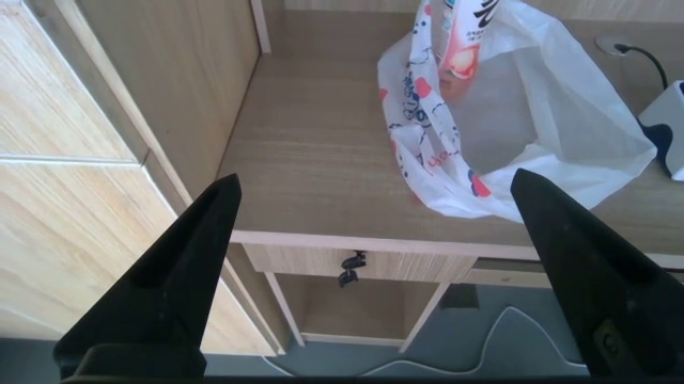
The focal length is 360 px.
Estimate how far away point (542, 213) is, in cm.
11.1
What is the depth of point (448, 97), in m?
0.480
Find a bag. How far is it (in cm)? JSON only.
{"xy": [540, 118], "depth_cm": 44.6}
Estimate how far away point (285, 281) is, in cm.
63.8
